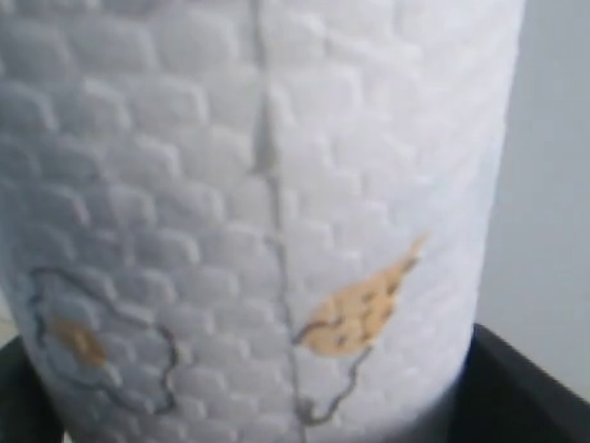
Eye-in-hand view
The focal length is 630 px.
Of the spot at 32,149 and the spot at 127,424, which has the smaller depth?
spot at 32,149
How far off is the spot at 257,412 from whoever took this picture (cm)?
8.1
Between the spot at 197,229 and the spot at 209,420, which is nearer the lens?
spot at 197,229
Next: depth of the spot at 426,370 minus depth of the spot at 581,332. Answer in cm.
-43.5
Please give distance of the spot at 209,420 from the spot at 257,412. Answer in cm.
0.6
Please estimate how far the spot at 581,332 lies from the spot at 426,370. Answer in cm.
48.7
